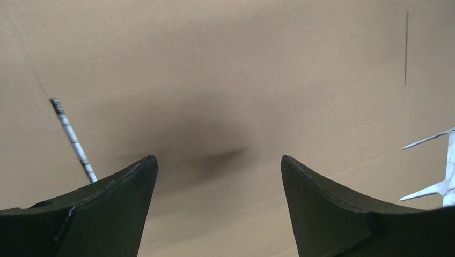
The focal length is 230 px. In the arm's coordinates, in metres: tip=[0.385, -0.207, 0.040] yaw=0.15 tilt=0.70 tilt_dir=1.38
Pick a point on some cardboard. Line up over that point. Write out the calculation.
Cardboard: pixel (218, 85)
Going straight down, the gripper lands at: (211, 151)
Gap right in the picture ≈ 0.005 m
Gap up in the picture ≈ 0.047 m
Picture right, in the arm's axes = (cos(yaw), sin(yaw)) = (cos(0.15), sin(0.15)) = (0.989, 0.149)
Picture up, in the arm's axes = (-sin(yaw), cos(yaw)) = (-0.149, 0.989)
Move = gap right × picture right + gap up × picture up = 0.005 × (0.989, 0.149) + 0.047 × (-0.149, 0.989) = (-0.002, 0.047) m
Target = tip + move = (0.385, -0.207) + (-0.002, 0.047) = (0.383, -0.160) m
Length of the move = √((-0.002)² + 0.047²) = 0.047 m
Already lined up (within 0.02 m)? 0.047 ≥ 0.02, so no
